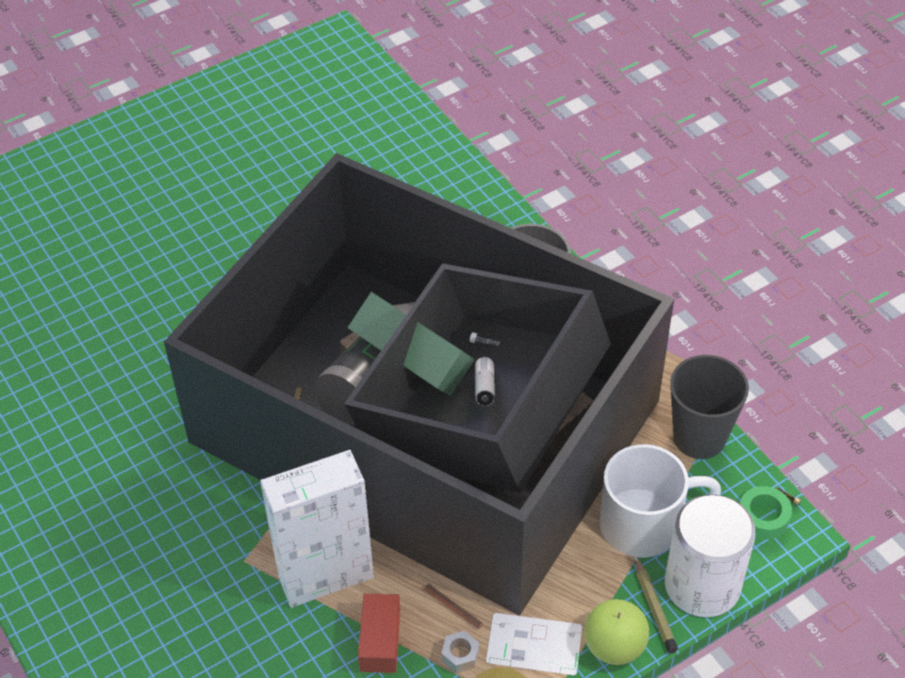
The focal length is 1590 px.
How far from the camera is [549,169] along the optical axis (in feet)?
10.203

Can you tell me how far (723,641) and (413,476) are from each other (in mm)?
1163

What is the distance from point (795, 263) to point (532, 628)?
1589 mm

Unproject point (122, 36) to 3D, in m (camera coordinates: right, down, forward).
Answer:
(-0.702, -0.644, 3.373)

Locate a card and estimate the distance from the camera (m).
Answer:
[534, 644], 1.514 m

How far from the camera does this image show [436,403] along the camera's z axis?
157.3 cm

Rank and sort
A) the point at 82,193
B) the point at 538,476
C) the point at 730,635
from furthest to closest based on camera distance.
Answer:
the point at 730,635
the point at 82,193
the point at 538,476

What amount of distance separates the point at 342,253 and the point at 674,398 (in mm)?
431

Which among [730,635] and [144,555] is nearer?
[144,555]

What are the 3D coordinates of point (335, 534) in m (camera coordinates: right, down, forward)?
(-0.109, 0.182, 1.474)

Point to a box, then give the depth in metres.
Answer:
[379,633], 1.489 metres

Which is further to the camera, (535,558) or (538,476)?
(538,476)

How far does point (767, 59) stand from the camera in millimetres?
3303

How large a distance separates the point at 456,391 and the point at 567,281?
0.536 feet

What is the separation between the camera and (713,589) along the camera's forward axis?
1485 mm

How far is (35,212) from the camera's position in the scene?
1.878 m

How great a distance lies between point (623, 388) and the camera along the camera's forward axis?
5.006ft

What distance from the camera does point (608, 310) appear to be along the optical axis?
5.297 ft

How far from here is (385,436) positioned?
4.971 ft
